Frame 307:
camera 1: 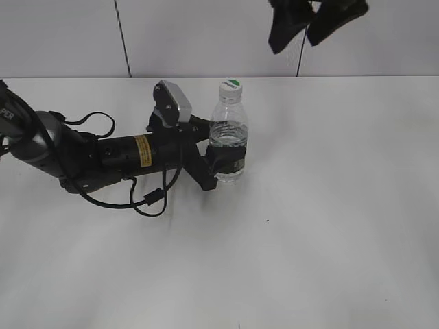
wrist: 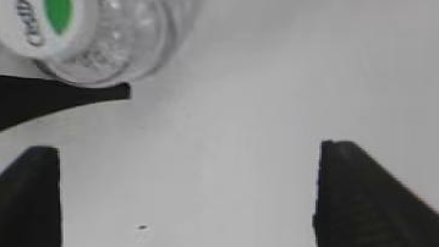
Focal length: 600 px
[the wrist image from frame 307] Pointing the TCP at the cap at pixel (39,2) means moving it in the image up.
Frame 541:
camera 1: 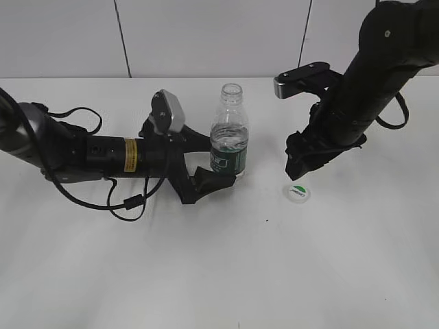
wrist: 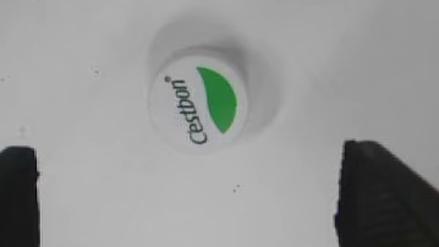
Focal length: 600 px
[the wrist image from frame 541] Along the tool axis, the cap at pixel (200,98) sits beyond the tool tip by 5.6 cm.
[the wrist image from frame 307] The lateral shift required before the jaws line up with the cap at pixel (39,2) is 4.5 cm left.
